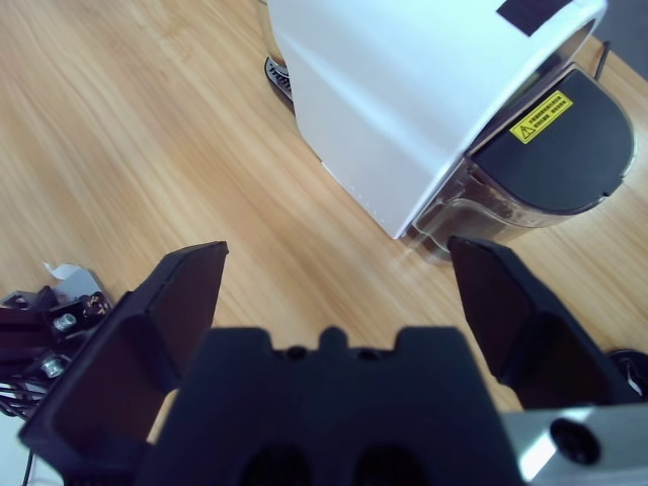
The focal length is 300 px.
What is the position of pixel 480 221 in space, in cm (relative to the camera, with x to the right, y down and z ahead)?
(10.1, -2.5, 20.6)

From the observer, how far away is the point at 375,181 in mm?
274

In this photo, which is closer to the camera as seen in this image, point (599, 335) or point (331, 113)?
point (331, 113)

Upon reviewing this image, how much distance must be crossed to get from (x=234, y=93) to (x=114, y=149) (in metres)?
0.16

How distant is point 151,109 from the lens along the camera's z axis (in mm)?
372

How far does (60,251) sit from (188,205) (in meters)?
0.15

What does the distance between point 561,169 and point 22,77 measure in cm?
62.3

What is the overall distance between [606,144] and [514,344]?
170mm

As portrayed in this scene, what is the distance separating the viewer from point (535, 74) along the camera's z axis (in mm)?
164

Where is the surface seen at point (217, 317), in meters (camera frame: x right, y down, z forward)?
(-0.121, 0.063, 0.316)

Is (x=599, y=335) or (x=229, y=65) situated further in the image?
(x=229, y=65)

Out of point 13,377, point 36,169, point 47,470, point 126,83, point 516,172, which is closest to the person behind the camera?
point 516,172

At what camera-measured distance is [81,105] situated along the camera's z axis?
1.224ft

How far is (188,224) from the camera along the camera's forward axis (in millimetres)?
338

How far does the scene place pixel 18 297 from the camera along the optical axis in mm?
280

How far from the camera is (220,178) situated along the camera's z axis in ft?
1.15

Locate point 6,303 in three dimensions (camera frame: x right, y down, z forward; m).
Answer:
(-0.311, 0.044, 0.276)

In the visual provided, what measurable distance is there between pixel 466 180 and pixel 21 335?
36.0 cm

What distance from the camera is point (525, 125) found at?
6.94 inches

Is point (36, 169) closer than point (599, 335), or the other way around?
point (599, 335)

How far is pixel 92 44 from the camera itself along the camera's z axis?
0.40 meters

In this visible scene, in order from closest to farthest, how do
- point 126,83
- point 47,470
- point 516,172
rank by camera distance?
point 516,172, point 47,470, point 126,83

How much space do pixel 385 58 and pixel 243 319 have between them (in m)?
0.26
